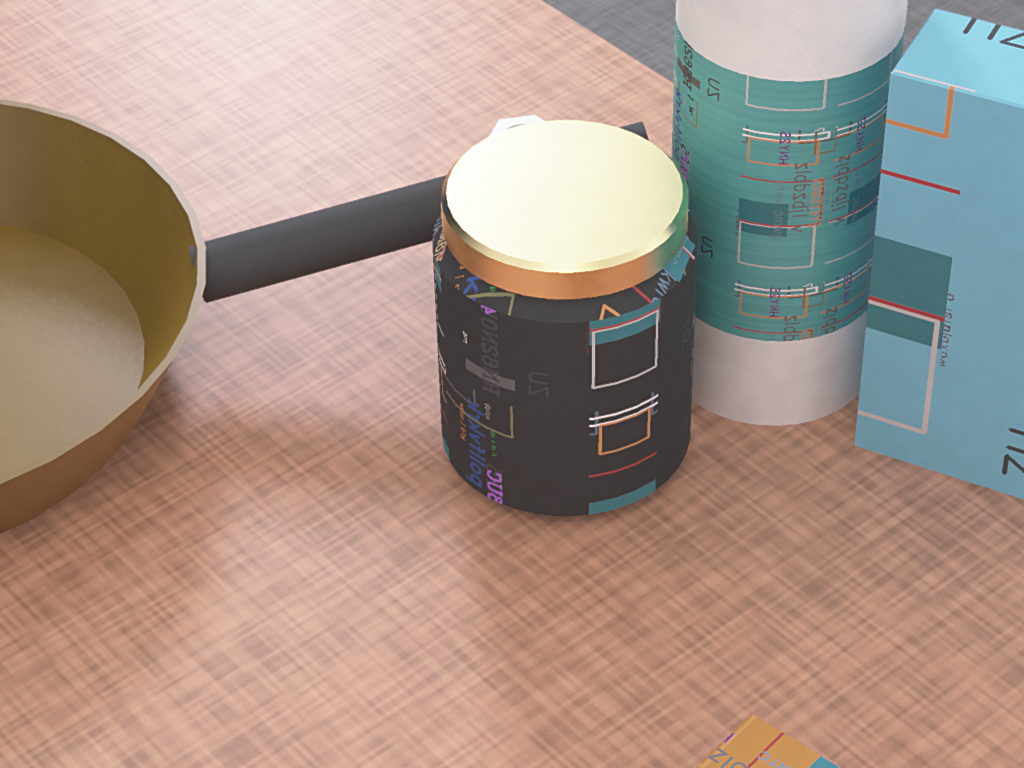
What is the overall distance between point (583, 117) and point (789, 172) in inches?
9.12

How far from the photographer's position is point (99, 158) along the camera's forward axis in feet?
3.237

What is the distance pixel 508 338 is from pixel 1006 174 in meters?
0.167

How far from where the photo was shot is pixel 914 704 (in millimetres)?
820

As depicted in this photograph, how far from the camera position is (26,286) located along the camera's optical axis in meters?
0.981

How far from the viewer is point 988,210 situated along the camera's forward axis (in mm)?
819

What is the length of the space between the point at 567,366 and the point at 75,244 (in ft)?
0.835

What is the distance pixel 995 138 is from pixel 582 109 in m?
0.297

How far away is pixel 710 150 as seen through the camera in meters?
0.853

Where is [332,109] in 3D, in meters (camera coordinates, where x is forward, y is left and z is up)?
(1.072, 0.075, 0.115)

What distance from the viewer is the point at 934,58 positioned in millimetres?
809

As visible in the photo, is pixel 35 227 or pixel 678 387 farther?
pixel 35 227

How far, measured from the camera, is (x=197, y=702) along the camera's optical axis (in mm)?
826

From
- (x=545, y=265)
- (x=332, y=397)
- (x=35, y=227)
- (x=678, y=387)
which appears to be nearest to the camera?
(x=545, y=265)

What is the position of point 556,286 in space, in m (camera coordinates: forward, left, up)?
(0.816, -0.014, 0.031)

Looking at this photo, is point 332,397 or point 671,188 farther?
point 332,397

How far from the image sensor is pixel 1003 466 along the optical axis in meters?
0.883
